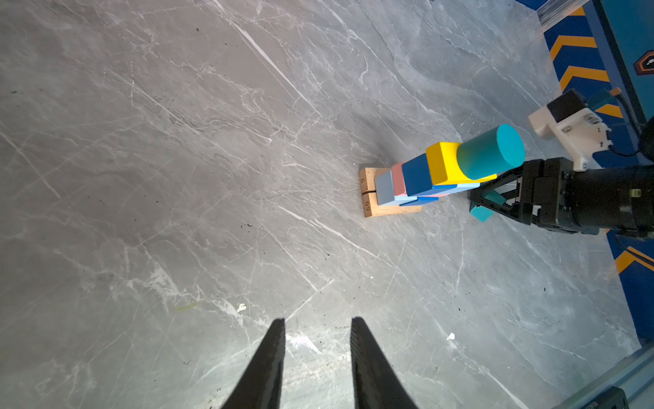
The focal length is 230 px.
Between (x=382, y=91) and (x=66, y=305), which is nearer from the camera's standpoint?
(x=66, y=305)

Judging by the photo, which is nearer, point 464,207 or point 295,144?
point 295,144

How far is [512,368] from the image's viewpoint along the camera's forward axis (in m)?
0.302

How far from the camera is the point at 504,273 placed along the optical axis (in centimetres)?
33.1

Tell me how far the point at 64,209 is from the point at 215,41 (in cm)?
19.4

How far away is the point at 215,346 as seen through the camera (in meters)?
0.188

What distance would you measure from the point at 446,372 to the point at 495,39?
0.560 m

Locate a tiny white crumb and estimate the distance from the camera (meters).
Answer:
(242, 307), 0.201 meters

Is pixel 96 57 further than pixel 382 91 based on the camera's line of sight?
No

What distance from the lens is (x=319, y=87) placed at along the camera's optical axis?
27.6 cm

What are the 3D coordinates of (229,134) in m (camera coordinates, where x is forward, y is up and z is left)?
(0.226, 0.061, 0.088)

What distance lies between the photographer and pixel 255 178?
0.745 ft

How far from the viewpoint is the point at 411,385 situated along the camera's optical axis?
0.245m

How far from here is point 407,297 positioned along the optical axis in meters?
0.264

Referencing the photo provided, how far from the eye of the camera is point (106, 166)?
7.30 inches

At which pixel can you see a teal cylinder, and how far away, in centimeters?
(489, 152), 16.0 centimeters

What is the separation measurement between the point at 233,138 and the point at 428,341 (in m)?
0.298

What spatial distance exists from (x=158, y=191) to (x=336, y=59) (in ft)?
0.813

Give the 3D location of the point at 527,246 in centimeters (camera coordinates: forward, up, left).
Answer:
(36.3, -6.8, -33.1)
